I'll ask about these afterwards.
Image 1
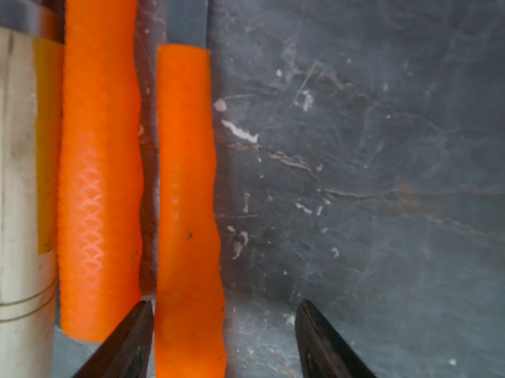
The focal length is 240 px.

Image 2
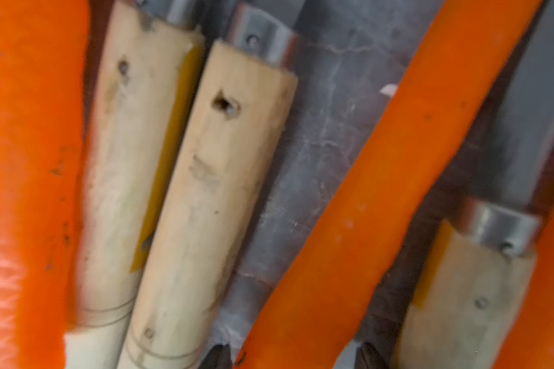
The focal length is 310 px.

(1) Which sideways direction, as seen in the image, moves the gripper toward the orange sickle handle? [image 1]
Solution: left
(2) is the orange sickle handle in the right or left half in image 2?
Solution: left
